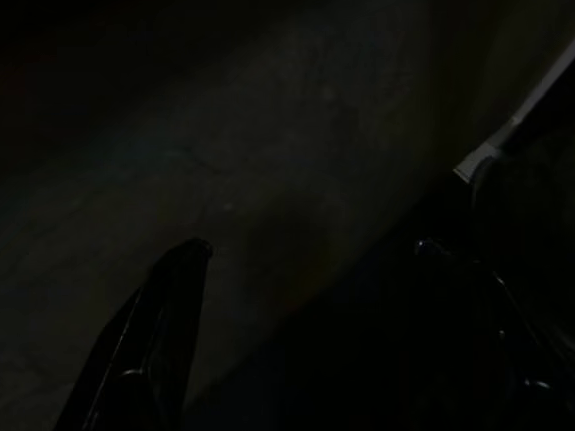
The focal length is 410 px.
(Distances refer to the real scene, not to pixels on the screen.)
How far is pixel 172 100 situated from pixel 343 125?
0.539 ft

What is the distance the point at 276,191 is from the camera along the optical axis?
1.041 feet

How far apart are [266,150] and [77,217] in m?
0.125

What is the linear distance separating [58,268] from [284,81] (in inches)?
6.41

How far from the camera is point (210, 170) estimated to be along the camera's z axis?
250 millimetres

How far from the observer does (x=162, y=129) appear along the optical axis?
7.84 inches

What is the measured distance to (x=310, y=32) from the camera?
22.6 centimetres

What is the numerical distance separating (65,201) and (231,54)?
0.105 meters

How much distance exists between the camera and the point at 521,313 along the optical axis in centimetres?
7.9

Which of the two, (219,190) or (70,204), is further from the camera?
(219,190)

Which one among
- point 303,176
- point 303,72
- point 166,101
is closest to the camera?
point 166,101

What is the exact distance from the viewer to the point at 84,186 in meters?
0.190

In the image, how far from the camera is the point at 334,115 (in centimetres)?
30.3

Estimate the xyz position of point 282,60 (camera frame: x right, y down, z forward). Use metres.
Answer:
(-0.003, -0.087, 0.226)

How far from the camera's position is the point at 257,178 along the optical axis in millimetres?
290

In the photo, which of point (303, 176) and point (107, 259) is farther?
point (303, 176)

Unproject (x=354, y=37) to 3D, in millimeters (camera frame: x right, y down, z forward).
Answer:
(43, -114, 258)

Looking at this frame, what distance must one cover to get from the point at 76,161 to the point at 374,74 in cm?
22.0

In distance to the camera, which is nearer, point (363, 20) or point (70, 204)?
point (70, 204)

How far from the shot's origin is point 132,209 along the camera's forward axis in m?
0.225

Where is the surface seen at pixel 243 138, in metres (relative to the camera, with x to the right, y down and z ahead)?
(-0.027, -0.048, 0.250)

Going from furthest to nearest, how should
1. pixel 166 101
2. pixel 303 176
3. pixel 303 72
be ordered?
pixel 303 176, pixel 303 72, pixel 166 101

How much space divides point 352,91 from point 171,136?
0.150m
